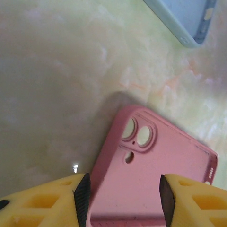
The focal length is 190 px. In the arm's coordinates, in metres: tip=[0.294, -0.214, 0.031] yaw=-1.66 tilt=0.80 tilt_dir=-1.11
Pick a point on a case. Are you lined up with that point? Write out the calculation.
Case: pixel (161, 161)
Going straight down, the gripper lands at: (112, 164)
Gap right in the picture ≈ 0.049 m
Gap up in the picture ≈ -0.012 m
Picture right, in the arm's axes = (cos(yaw), sin(yaw)) = (cos(-1.66), sin(-1.66)) = (-0.089, -0.996)
Picture up, in the arm's axes = (-sin(yaw), cos(yaw)) = (0.996, -0.089)
Move = gap right * picture right + gap up * picture up = 0.049 * (-0.089, -0.996) + (-0.012) * (0.996, -0.089) = (-0.016, -0.048) m
New position = tip + move = (0.294, -0.214) + (-0.016, -0.048) = (0.278, -0.262) m
Length of the move = sqrt((-0.016)^2 + (-0.048)^2) = 0.051 m
Lined up (within 0.02 m)? 0.051 >= 0.02, so no
